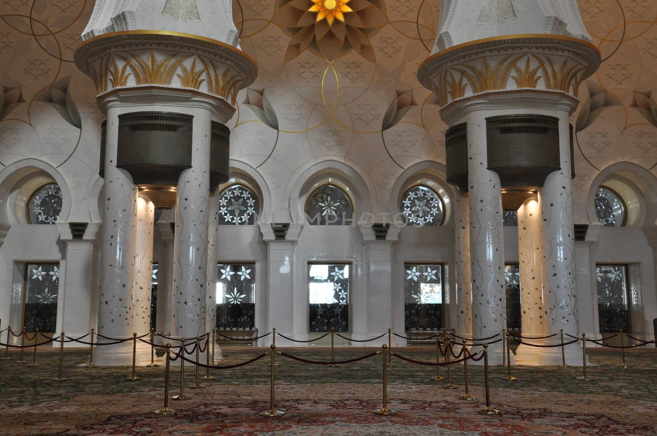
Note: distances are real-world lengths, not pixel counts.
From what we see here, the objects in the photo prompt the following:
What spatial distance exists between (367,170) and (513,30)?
5.42 meters

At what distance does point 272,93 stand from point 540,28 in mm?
6955

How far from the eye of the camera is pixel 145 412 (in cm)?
598

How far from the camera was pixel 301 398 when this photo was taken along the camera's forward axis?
6.89m

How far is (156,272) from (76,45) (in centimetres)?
576

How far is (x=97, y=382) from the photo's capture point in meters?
8.09

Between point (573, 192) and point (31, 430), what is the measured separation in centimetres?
1327

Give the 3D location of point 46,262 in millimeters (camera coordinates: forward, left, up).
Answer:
(15258, 6863, -1078)

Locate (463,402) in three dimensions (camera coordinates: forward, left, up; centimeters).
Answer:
(670, -144, -197)

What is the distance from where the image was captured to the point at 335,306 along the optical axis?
1546cm

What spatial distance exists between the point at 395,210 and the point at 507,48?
5620mm

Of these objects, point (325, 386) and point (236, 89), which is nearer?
point (325, 386)

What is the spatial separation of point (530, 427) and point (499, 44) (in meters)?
6.69

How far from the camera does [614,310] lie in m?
15.6

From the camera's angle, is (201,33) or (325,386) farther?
(201,33)

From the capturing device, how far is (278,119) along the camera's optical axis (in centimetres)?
1538

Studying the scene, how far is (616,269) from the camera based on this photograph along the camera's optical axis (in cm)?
1577

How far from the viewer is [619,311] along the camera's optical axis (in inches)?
615

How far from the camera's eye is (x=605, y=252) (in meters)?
15.5

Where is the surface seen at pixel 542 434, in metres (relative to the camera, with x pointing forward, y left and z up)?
(5.09, -1.74, -1.76)

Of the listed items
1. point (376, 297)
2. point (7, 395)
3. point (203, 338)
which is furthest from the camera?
point (376, 297)

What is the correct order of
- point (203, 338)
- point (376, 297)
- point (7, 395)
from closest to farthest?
point (7, 395), point (203, 338), point (376, 297)

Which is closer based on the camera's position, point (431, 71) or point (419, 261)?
point (431, 71)
